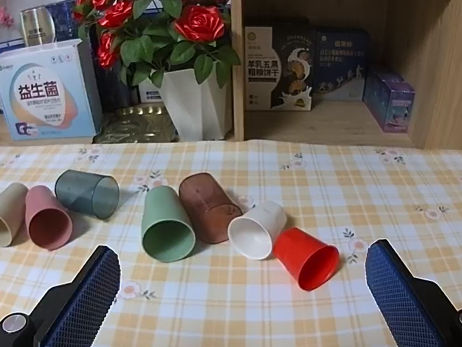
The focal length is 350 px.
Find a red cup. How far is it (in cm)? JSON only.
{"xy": [300, 249], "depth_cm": 40.7}
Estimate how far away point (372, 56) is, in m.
0.925
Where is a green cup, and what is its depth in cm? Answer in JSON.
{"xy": [168, 237], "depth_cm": 49.2}
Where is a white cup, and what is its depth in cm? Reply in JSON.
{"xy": [253, 234], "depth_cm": 48.3}
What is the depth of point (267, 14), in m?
0.909
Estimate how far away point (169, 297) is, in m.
0.412
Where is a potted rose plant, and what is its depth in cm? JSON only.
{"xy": [162, 25], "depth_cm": 56.5}
